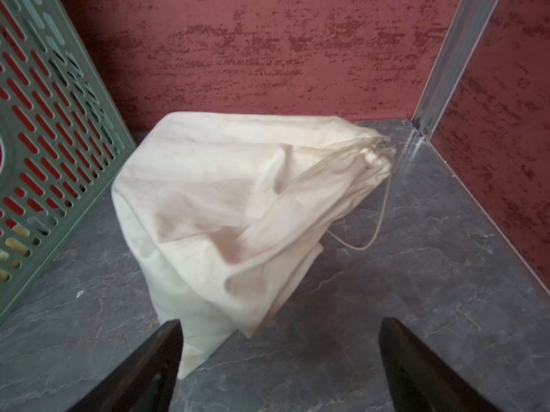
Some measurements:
**quick q: the spot at (127, 156) farther from cam than the spot at (263, 174)? True or false?**
True

**Check: the spot at (43, 381) nearer than 100 millimetres to camera? True or false?**
False

**Please tell me the depth of the spot at (488, 44) as seen from the camera.**
322 millimetres

**Next, the distance between the spot at (375, 295) and the spot at (128, 36).**
465 millimetres

**How far back from the lens is the spot at (128, 36)?**
345 millimetres

